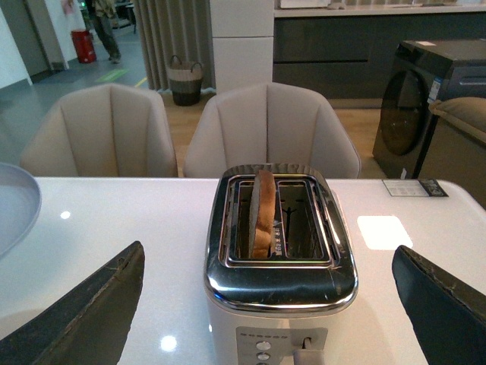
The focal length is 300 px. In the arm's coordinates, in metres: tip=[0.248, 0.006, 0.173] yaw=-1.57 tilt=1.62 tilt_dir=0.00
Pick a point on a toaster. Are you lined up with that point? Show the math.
Toaster: pixel (281, 305)
Spot straight below the gripper: below the image
Offset right in the image ≈ 0.020 m
Offset up in the image ≈ 0.105 m
Image right, in the arm's axes = (cos(yaw), sin(yaw)) = (cos(-1.57), sin(-1.57)) = (0.001, -1.000)
Image up, in the arm's axes = (-sin(yaw), cos(yaw)) = (1.000, 0.001)
Move = offset right × image right + offset up × image up = 0.020 × (0.001, -1.000) + 0.105 × (1.000, 0.001) = (0.105, -0.020) m
Target = tip + move = (0.248, 0.006) + (0.105, -0.020) = (0.353, -0.014) m
Distance to move = √(0.105² + (-0.020)²) = 0.107 m
Lined up (within 0.02 m)? 0.107 ≥ 0.02, so no
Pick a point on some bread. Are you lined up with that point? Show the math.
Bread: pixel (262, 206)
Spot straight below the gripper: below the image
Offset right in the image ≈ 0.009 m
Offset up in the image ≈ 0.197 m
Image right, in the arm's axes = (cos(yaw), sin(yaw)) = (cos(-1.57), sin(-1.57)) = (0.001, -1.000)
Image up, in the arm's axes = (-sin(yaw), cos(yaw)) = (1.000, 0.001)
Move = offset right × image right + offset up × image up = 0.009 × (0.001, -1.000) + 0.197 × (1.000, 0.001) = (0.197, -0.009) m
Target = tip + move = (0.248, 0.006) + (0.197, -0.009) = (0.445, -0.003) m
Distance to move = √(0.197² + (-0.009)²) = 0.197 m
Lined up (within 0.02 m)? 0.197 ≥ 0.02, so no
